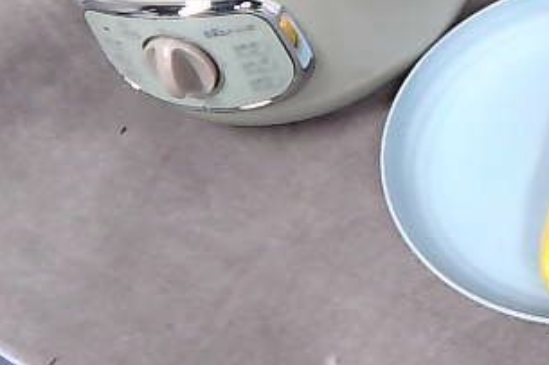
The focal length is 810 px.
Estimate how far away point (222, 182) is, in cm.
47.7
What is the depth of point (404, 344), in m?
0.398
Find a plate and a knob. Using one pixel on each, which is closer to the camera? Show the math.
Plate: pixel (485, 108), depth ≈ 44.1 cm
Knob: pixel (180, 63), depth ≈ 40.1 cm
Comparison: 40.1 < 44.1
Closer to the camera: knob
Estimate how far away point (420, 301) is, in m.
0.406
